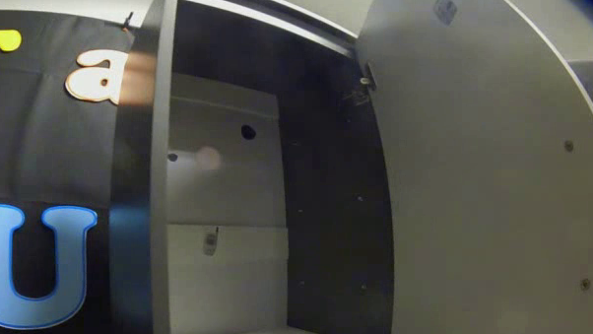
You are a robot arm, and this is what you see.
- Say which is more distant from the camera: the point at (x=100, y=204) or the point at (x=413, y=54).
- The point at (x=100, y=204)
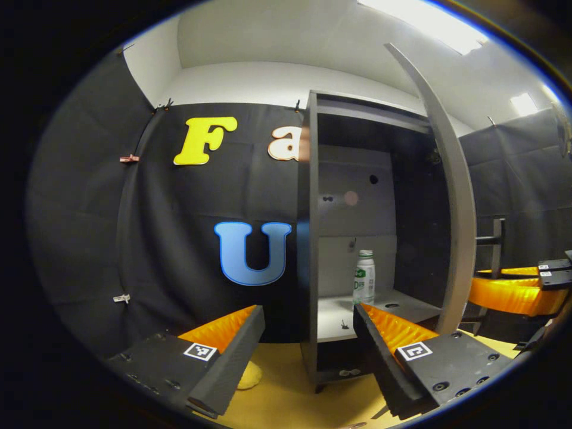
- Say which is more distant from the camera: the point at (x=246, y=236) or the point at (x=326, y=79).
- The point at (x=326, y=79)
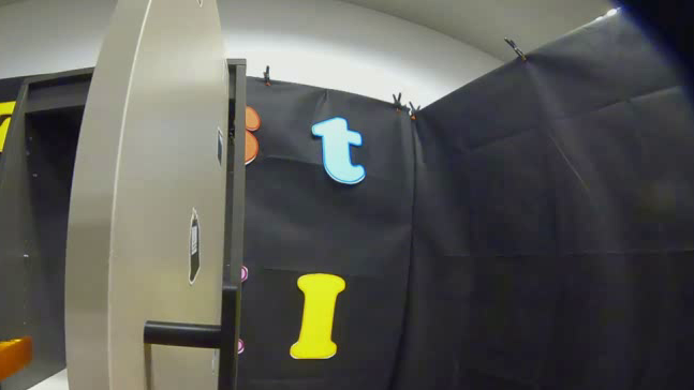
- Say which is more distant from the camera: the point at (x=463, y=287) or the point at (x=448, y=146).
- The point at (x=448, y=146)
